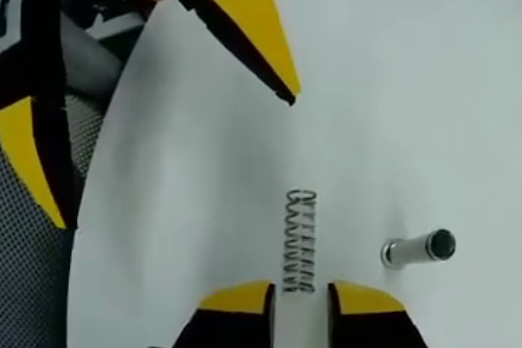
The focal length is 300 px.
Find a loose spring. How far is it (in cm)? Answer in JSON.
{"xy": [299, 236], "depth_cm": 15.1}
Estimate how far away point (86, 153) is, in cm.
18.5
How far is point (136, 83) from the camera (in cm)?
19.6
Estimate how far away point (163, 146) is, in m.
0.175
